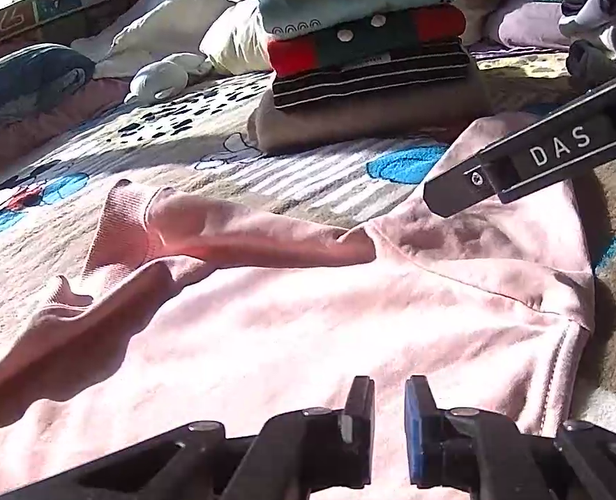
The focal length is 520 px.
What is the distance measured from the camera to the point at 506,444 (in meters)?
0.08

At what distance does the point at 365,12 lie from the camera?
446 mm

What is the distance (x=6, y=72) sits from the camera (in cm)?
109.5

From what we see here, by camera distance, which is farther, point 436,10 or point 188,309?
point 436,10

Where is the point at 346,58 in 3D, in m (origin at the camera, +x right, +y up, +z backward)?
(0.032, 0.180, -0.466)

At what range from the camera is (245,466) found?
0.08 m

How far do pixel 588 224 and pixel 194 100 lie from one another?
772 millimetres

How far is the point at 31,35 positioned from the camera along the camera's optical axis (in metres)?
1.41

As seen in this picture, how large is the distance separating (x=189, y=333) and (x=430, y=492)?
159 millimetres

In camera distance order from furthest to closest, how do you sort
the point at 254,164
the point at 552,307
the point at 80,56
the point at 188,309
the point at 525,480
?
the point at 80,56 → the point at 254,164 → the point at 188,309 → the point at 552,307 → the point at 525,480

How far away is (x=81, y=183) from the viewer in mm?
633

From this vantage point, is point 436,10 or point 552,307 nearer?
point 552,307

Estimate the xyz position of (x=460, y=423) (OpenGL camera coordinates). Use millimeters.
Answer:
(30, -35, -97)

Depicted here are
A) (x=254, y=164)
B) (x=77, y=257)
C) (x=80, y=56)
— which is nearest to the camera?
(x=77, y=257)

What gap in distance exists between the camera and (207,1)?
1184 mm

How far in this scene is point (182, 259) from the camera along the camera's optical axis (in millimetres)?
337

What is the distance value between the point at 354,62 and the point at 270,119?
0.327 feet

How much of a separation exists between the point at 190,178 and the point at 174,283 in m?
0.21

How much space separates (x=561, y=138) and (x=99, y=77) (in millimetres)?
1305

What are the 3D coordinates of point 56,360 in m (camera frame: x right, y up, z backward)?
(-0.148, -0.062, -0.273)

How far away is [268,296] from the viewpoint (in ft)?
0.93

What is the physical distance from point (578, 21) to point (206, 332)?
418mm

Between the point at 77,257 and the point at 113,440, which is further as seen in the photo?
the point at 77,257
